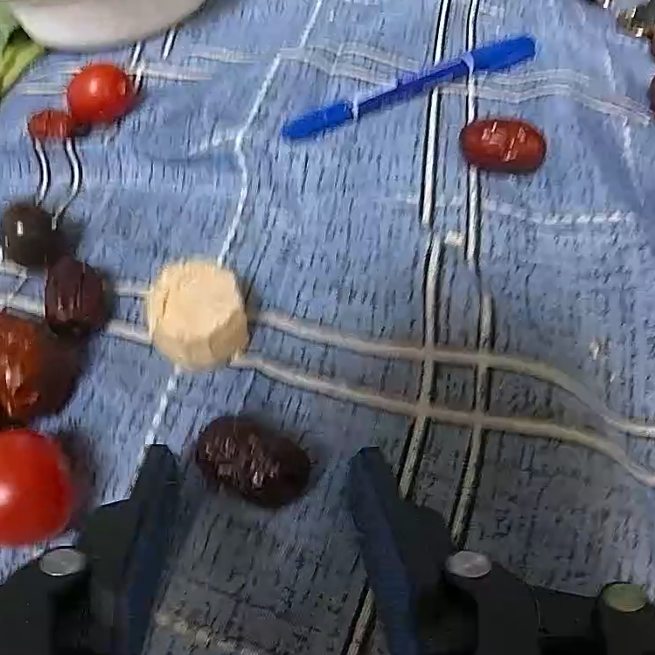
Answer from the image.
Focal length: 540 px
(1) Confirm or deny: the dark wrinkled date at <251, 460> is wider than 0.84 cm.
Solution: Yes
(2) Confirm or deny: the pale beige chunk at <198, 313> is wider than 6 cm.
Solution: No
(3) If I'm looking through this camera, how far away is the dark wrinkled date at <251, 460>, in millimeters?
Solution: 117
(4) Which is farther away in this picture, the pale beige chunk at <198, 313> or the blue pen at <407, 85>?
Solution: blue pen
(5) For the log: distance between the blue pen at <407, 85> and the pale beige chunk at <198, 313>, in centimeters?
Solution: 13.4
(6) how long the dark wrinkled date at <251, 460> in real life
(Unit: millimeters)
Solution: 28
